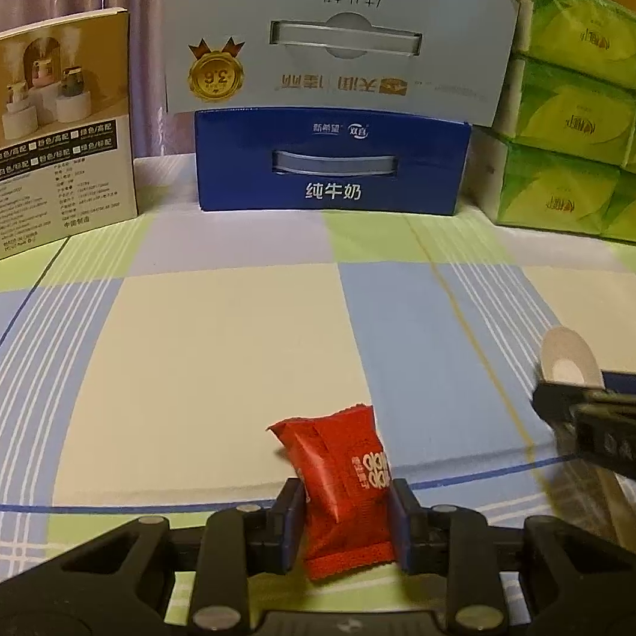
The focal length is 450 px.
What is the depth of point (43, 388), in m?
0.194
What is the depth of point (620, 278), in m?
0.347
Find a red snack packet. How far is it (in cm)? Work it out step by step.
Pixel: (344, 490)
Opposite edges: (320, 416), (360, 569)
Apparent size = sqrt((360 - 320)^2 + (569 - 416)^2) = 158 px
True size: about 5.7 cm
Distance = focal length * true size / apparent size = 450 * 5.7 / 158 = 16.2 cm
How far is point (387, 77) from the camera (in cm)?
29.0
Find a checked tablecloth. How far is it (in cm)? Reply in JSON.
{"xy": [209, 358], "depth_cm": 22.3}
